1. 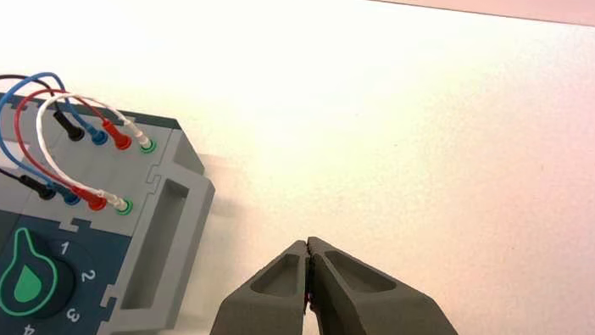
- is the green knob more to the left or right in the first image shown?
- left
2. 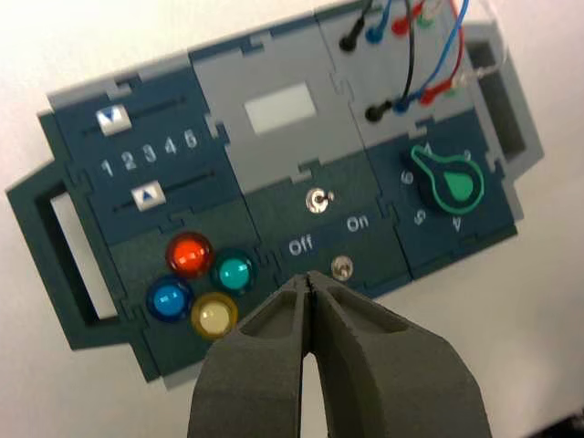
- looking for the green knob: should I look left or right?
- right
